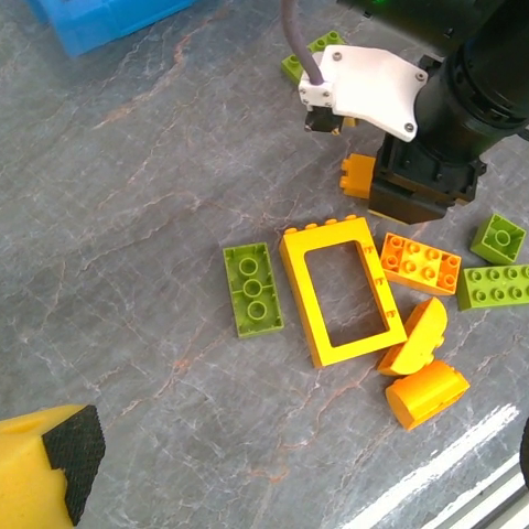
[request] Turning the photo 90 degrees so its left edge becomes the bottom, would the lime-green brick located at <489, 287> be below or above the gripper?
[reply] above
[request] Between saying the blue bin located at <85, 24> is on the photo's right and saying it is on the photo's left, which is accurate, the first or the second?
[reply] the second
